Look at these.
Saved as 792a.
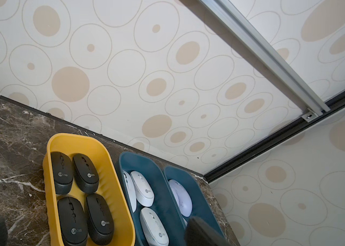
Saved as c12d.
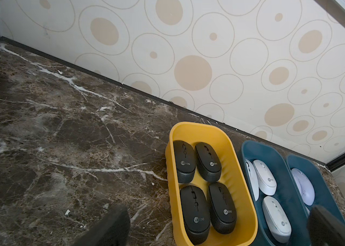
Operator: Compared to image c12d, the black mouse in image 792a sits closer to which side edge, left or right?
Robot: left
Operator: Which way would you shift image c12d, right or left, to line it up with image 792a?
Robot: left
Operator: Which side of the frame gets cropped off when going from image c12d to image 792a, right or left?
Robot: left
